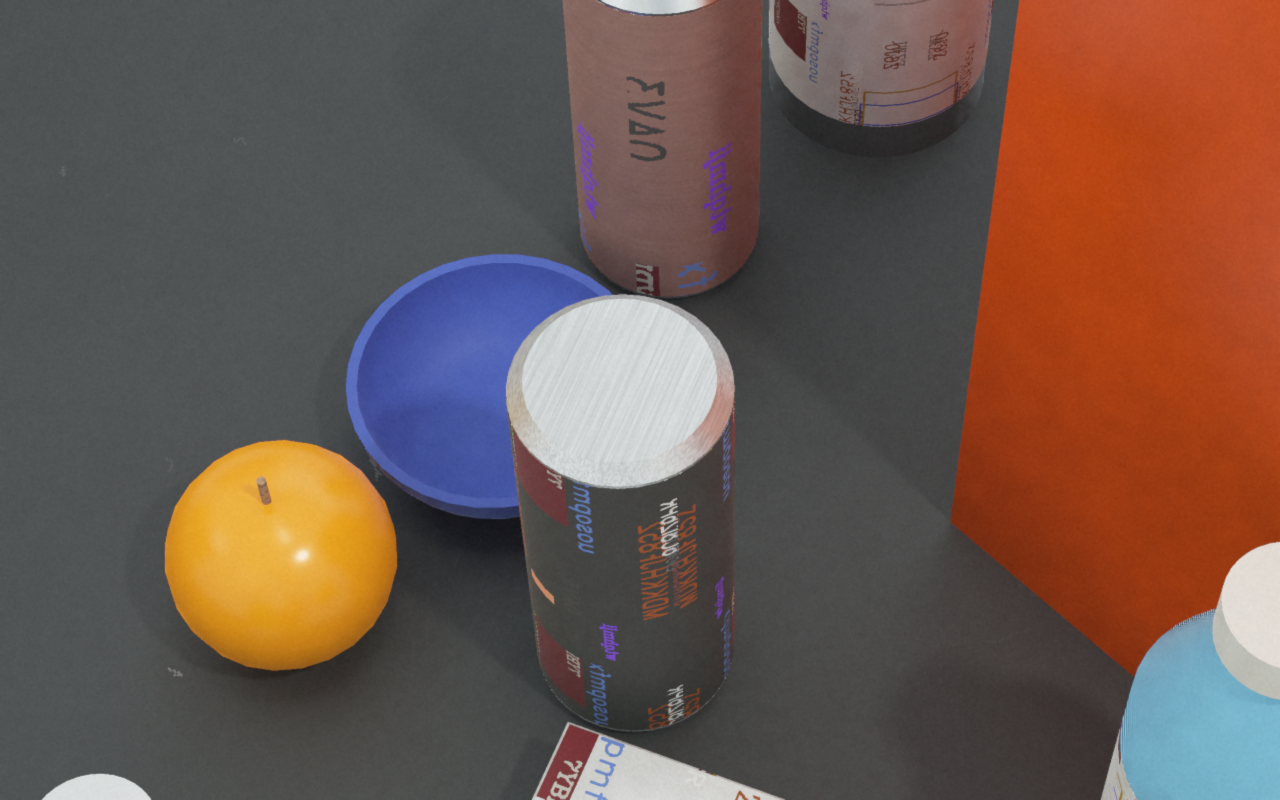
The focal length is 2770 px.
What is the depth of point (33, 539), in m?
0.775
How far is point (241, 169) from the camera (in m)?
0.843
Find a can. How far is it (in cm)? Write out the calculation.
Pixel: (627, 507)
Opposite edges: (520, 513), (734, 513)
Span in the image = 734 − 520 = 214 px
Actual span ≈ 5.2 cm
Distance from the camera = focal length × actual span / span in the image = 2770 × 5.2 / 214 = 67.3 cm
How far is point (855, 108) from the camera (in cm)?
82.1
